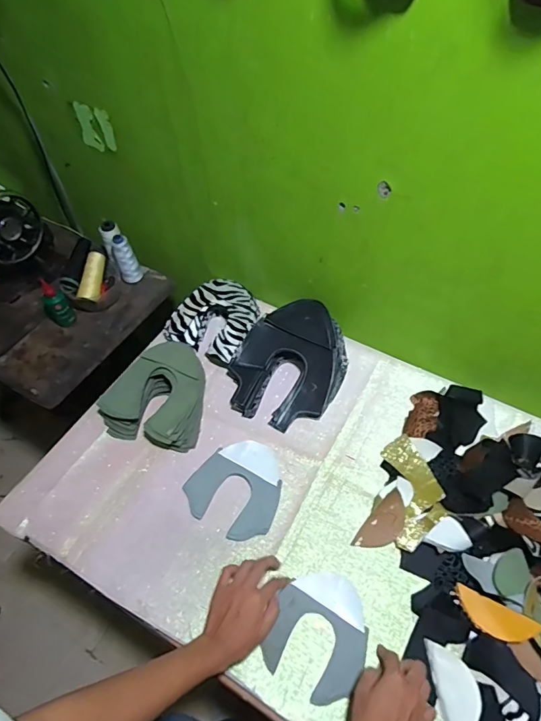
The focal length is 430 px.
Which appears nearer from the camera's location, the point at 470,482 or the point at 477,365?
the point at 470,482

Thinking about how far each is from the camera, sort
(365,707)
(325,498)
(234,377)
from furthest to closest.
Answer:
(234,377) > (325,498) > (365,707)

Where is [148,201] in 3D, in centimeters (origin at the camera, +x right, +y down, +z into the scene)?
(-27.4, -35.5, 98.8)

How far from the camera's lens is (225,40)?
0.608 meters

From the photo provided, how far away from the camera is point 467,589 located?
1.940 feet

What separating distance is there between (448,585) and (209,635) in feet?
1.132

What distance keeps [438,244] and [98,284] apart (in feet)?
2.312

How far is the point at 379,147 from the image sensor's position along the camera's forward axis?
0.582 m

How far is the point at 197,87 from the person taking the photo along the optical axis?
692mm

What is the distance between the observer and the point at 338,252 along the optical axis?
742 millimetres

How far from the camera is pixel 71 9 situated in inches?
28.01

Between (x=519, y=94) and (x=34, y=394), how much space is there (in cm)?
90.0

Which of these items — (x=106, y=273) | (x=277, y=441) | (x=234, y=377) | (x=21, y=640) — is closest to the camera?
(x=277, y=441)

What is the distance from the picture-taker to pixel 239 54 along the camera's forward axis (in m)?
0.614

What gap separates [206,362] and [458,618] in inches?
23.49

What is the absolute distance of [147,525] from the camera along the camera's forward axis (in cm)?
68.6

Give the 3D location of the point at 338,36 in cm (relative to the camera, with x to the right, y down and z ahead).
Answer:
(8.0, -37.7, 51.0)

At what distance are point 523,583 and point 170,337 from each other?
704mm

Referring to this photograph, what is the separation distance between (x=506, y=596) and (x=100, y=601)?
1.157 metres

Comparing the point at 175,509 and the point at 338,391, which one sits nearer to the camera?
the point at 175,509

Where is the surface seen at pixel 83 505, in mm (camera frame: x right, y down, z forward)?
(-311, 243, 721)

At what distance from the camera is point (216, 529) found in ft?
2.209

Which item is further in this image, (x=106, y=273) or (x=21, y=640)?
(x=21, y=640)
